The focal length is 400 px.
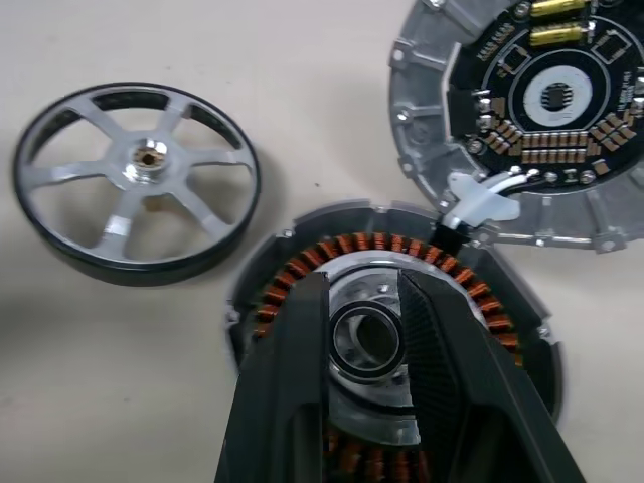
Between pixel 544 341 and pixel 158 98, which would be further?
pixel 158 98

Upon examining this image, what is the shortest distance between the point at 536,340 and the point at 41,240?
177mm

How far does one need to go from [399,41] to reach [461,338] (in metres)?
0.090

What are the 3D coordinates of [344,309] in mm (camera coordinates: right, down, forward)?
(8, 20, 117)

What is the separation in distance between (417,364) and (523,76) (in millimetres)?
88

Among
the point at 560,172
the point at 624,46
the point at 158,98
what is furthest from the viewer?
the point at 158,98

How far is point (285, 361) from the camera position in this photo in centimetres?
6.5

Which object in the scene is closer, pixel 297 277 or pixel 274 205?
pixel 297 277

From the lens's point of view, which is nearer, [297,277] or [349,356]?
[349,356]

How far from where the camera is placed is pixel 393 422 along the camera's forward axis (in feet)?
0.327

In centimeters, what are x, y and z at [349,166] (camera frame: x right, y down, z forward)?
(1.5, -3.7, 19.4)

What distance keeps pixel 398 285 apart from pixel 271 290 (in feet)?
0.136

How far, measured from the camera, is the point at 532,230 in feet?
0.422

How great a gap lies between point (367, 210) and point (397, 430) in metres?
0.072

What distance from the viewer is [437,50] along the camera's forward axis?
0.116 m

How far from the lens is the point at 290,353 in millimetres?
66

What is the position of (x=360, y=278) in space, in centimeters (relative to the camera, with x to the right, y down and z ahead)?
(1.3, 1.1, 12.6)

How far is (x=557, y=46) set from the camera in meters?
0.107

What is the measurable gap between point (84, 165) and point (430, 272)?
0.125 m

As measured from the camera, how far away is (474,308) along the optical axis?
0.411 feet

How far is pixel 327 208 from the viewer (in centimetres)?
13.7

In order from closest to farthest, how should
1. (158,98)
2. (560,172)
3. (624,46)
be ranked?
(624,46), (560,172), (158,98)

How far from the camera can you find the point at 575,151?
0.116 meters
